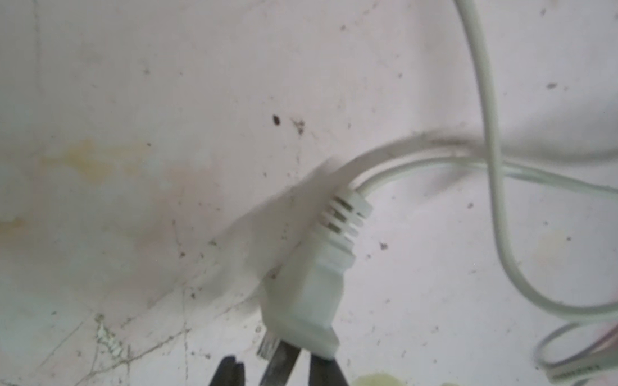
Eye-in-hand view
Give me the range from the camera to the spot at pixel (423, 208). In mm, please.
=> Depth: 115 millimetres.
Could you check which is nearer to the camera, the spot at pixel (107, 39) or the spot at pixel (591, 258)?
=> The spot at pixel (107, 39) is closer to the camera.
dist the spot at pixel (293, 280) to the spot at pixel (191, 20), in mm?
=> Looks like 63 millimetres.
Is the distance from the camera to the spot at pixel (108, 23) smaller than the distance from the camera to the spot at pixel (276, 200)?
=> Yes
